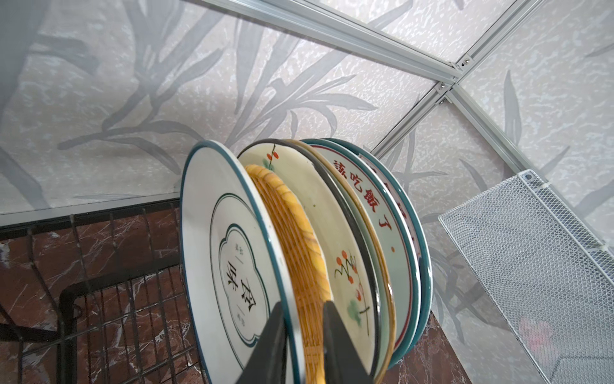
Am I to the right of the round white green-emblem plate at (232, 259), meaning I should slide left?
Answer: yes
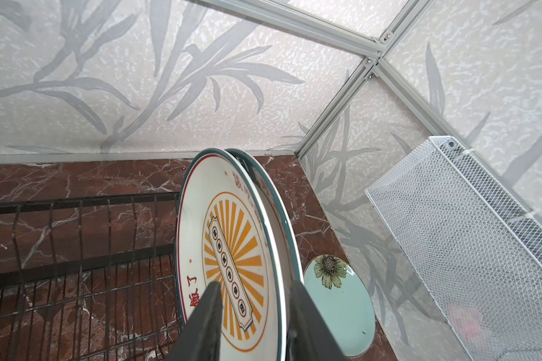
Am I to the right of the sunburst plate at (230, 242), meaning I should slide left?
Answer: yes
